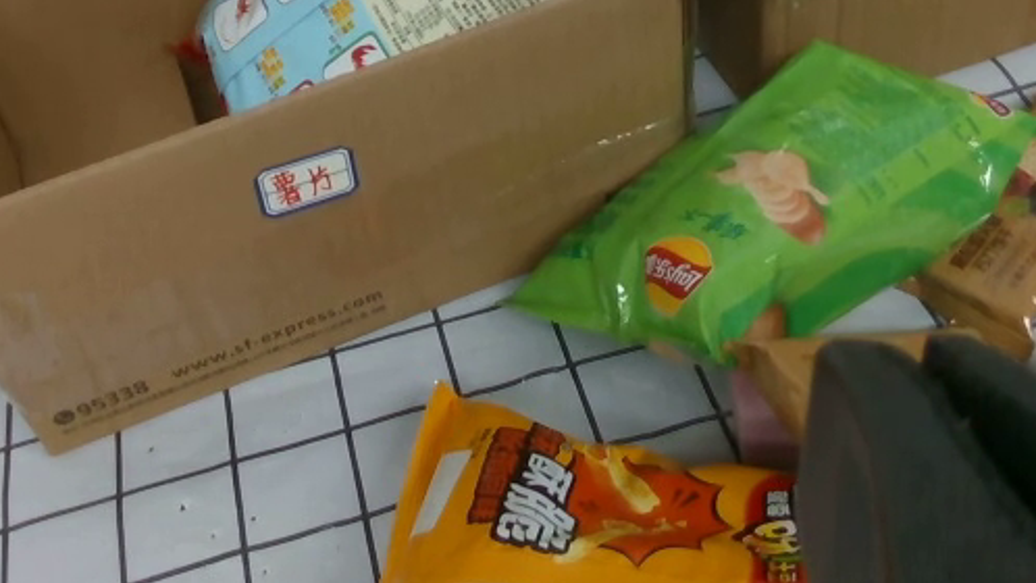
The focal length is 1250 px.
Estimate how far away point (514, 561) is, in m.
0.395
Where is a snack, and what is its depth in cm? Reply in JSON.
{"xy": [510, 507], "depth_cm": 41.7}
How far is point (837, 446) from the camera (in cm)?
10.2
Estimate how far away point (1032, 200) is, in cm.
52.9
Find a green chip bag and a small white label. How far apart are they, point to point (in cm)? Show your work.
Green chip bag: at (858, 167), depth: about 49.0 cm
Small white label: at (313, 180), depth: about 48.2 cm
Difference across the image: about 21.1 cm
Depth difference = 49.0 - 48.2 = 0.8 cm
Distance = sqrt(difference across the image^2 + depth difference^2) = sqrt(21.1^2 + 0.8^2) = 21.1 cm
